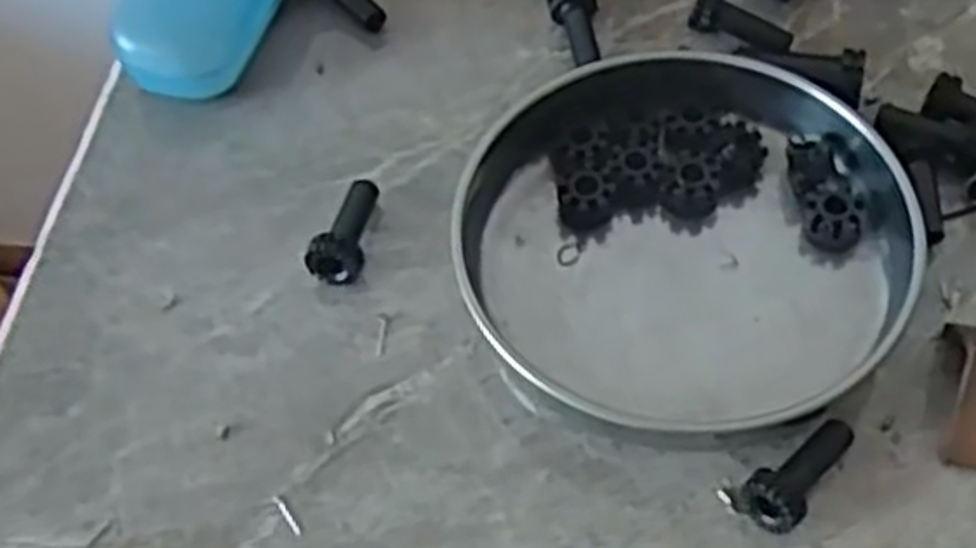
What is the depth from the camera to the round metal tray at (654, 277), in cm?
36.6
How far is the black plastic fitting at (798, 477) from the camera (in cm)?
32.6
